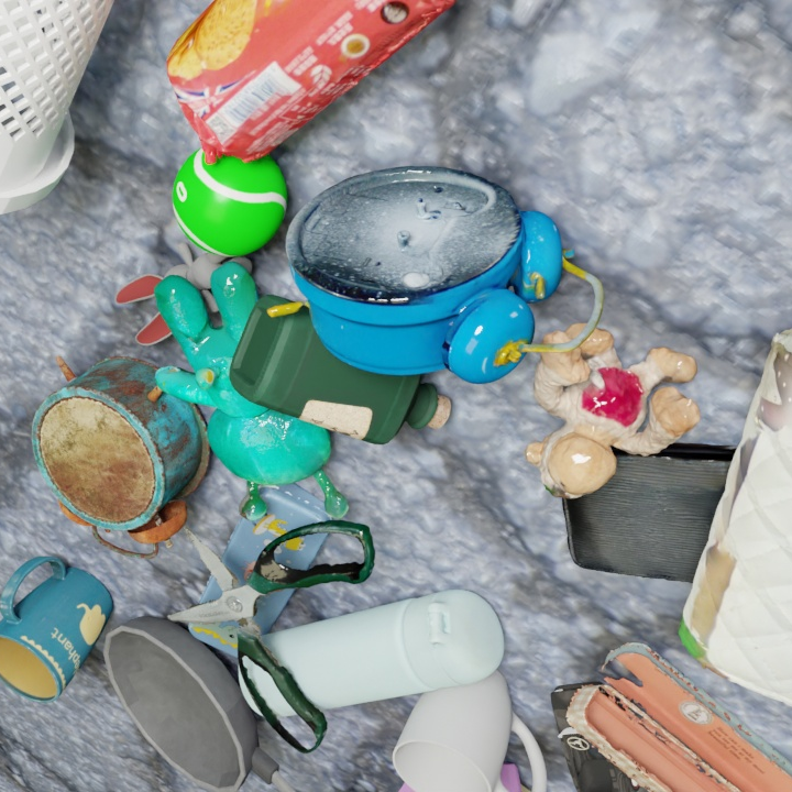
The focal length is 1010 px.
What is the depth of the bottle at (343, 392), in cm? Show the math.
Opposite edges: (242, 333), (442, 422)
Physical size parallel to the image plane ≈ 12.9 cm
Size in pixels = √((442 - 242)² + (422 - 333)²) = 219 px
Depth = focal length × physical size / size in pixels = 1010 × 12.9 / 219 = 59.5 cm
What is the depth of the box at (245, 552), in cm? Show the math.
Opposite edges: (304, 489), (215, 648)
Physical size parallel to the image plane ≈ 14.3 cm
Size in pixels = √((304 - 215)² + (648 - 489)²) = 182 px
Depth = focal length × physical size / size in pixels = 1010 × 14.3 / 182 = 79.4 cm
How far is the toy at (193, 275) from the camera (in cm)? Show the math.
Opposite edges: (137, 342), (247, 258)
Physical size parallel to the image plane ≈ 9.0 cm
Size in pixels = √((247 - 137)² + (342 - 258)²) = 138 px
Depth = focal length × physical size / size in pixels = 1010 × 9.0 / 138 = 65.9 cm
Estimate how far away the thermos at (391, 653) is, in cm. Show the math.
Opposite edges: (252, 679), (503, 628)
Physical size parallel to the image plane ≈ 18.9 cm
Size in pixels = √((503 - 252)² + (679 - 628)²) = 256 px
Depth = focal length × physical size / size in pixels = 1010 × 18.9 / 256 = 74.6 cm
